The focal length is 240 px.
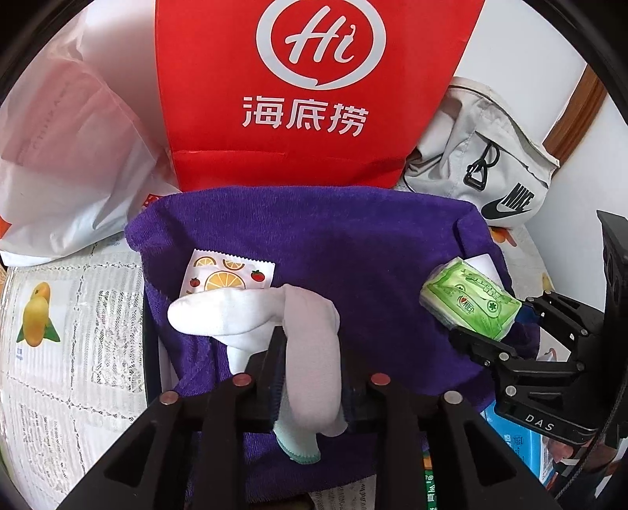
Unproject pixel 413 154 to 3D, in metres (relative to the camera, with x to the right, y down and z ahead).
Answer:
(0.119, -0.137, 0.237)

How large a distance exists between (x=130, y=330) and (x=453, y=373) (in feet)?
0.861

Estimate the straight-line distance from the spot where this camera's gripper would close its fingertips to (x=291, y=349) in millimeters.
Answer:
37

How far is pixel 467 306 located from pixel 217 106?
237mm

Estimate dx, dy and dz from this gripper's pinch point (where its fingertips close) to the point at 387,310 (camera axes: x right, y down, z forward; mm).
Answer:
(64, -3, 57)

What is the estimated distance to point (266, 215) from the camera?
0.185 metres

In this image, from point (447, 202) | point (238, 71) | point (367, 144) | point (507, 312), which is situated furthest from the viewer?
point (447, 202)

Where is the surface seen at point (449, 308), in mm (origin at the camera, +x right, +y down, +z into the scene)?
(105, 27, 158)

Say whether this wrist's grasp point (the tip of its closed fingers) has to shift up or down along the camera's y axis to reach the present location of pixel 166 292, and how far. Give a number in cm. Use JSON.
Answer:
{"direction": "up", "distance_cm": 2.3}

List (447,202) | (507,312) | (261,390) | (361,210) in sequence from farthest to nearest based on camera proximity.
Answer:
(447,202) → (361,210) → (507,312) → (261,390)

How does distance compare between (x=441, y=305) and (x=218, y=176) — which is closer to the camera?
(x=441, y=305)

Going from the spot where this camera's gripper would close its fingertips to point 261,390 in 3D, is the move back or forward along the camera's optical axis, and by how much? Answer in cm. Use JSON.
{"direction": "back", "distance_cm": 5.7}

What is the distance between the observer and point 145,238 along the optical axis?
0.132 m

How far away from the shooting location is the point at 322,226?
20.5cm

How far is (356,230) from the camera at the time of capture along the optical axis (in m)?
0.217

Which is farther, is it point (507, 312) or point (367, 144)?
point (367, 144)

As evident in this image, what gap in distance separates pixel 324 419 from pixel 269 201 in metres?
0.156

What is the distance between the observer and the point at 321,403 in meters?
0.076

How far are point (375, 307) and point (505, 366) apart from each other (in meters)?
0.112

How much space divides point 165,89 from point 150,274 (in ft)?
0.435

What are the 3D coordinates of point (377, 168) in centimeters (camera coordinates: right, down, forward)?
(6.5, -9.9, 20.9)

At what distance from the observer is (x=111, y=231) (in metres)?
0.152

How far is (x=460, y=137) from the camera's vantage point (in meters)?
0.199

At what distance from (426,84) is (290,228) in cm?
16.9

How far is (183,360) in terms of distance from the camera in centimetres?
13.3

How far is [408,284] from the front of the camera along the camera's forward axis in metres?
0.205

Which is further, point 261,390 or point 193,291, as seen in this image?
point 193,291
